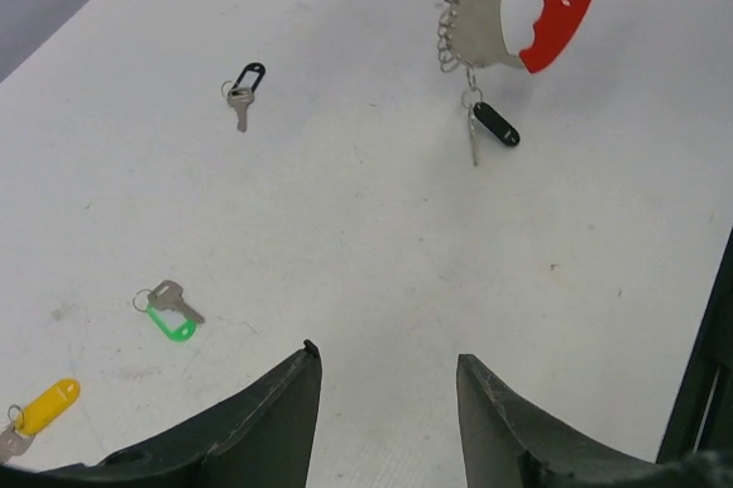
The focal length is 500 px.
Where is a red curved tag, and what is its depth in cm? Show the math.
Pixel: (557, 24)
Edge pixels: (535, 22), (571, 38)
Span in the image = sqrt((571 - 535)^2 + (38 - 22)^2) = 39 px
Real span ≈ 2.7 cm
Distance from the camera = focal length * real span / span in the image = 500 * 2.7 / 39 = 34.6 cm
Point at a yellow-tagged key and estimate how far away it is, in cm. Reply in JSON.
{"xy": [48, 406], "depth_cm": 36.0}
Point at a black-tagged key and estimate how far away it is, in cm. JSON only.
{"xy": [487, 115], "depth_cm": 42.1}
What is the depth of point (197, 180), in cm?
43.6
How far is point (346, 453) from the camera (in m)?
0.329
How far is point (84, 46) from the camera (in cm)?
52.7
